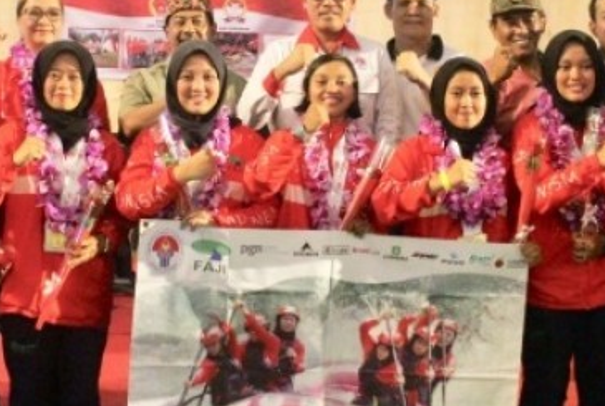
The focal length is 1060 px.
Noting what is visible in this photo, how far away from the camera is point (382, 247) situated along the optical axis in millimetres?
3653

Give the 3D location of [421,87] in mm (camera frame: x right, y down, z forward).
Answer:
(493, -480, 4353)

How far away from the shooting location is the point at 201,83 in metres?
3.59

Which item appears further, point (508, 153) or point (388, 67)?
point (388, 67)

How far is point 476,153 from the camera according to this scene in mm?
3632

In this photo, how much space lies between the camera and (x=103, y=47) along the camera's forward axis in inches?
231

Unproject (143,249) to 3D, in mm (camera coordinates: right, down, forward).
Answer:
(-548, 158, 3666)

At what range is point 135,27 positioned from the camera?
19.1 ft

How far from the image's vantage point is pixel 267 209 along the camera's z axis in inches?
149

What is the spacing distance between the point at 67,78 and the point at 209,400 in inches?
47.8

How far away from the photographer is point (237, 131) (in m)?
3.71

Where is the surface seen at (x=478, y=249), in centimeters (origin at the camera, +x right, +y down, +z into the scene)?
(60, 16, 362)

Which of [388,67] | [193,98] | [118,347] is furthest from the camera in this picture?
[118,347]

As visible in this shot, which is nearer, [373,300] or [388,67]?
[373,300]

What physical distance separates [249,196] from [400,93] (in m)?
1.01

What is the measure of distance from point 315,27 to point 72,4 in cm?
205

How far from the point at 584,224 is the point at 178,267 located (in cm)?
141

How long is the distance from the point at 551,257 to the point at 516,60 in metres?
0.93

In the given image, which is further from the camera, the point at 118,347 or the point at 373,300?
the point at 118,347

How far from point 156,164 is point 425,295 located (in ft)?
3.36

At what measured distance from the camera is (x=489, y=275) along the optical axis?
3.64 meters

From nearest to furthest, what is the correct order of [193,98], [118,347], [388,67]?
[193,98]
[388,67]
[118,347]

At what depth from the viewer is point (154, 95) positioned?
14.8ft
